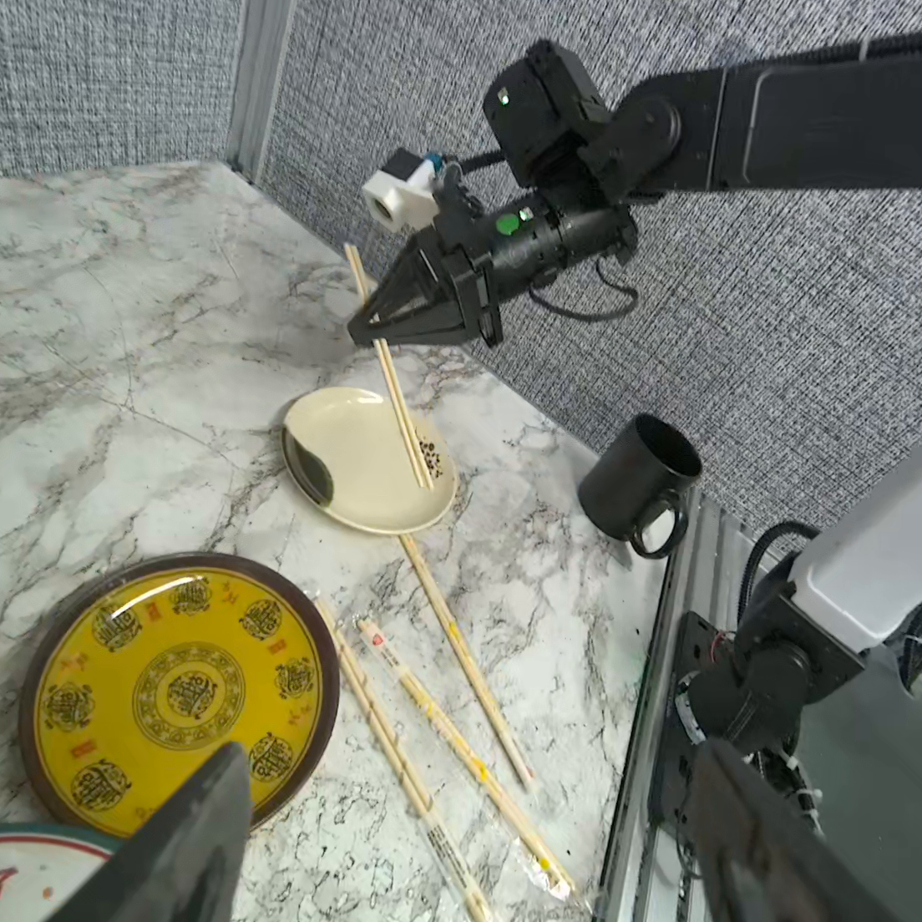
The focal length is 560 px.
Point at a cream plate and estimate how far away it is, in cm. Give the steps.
Position in the image: (378, 520)
Endpoints: (284, 420), (449, 503)
Span in pixels = √((449 - 284)² + (503 - 420)²) = 185 px
Actual span ≈ 14.6 cm
Distance = focal length · actual span / span in pixels = 560 · 14.6 / 185 = 44.2 cm
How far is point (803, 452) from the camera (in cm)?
62.3
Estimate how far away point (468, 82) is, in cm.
60.3
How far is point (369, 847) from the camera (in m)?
0.290
